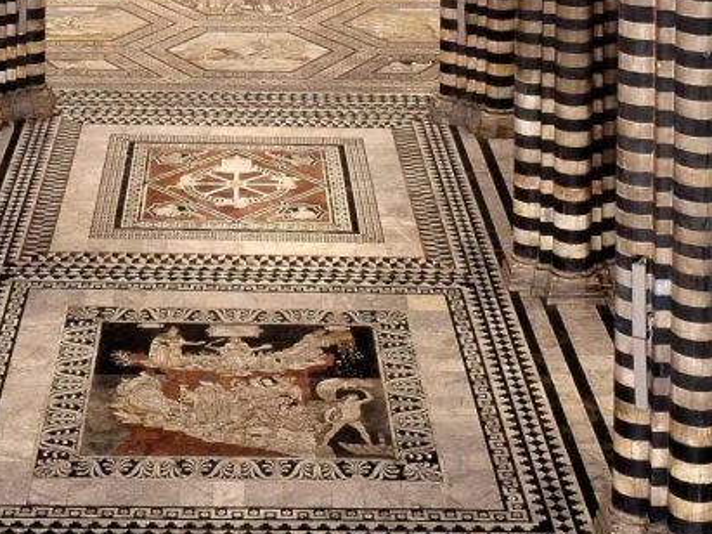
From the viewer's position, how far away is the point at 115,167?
18.8 metres

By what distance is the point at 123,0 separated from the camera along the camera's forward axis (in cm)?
2559

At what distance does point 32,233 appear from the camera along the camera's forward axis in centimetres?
1687

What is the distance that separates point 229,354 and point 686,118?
4.66m

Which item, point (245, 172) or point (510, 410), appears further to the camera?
point (245, 172)

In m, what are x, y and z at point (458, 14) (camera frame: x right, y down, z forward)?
(0.98, -2.43, 19.88)

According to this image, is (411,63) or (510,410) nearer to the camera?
(510,410)

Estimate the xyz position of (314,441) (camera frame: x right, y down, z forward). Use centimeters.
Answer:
(-26, 111, 1303)

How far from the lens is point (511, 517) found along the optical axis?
39.3 ft

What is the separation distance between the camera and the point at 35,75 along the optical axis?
20.1 m

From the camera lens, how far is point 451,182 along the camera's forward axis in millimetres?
18491

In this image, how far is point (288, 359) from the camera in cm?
1438

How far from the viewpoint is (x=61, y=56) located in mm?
22810

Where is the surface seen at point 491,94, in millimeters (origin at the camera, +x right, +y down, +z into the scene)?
(1285, -1647, 19736)

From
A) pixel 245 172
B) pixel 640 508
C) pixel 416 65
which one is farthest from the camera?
pixel 416 65

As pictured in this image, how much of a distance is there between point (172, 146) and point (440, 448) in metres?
7.41

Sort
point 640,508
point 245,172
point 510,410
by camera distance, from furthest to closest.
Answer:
1. point 245,172
2. point 510,410
3. point 640,508

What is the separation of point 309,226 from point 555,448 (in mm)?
4878

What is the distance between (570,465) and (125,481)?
2732 millimetres

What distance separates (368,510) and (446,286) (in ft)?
13.4

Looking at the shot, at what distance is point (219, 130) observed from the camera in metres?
20.2

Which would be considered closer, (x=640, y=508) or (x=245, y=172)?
(x=640, y=508)

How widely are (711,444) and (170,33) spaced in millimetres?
13980
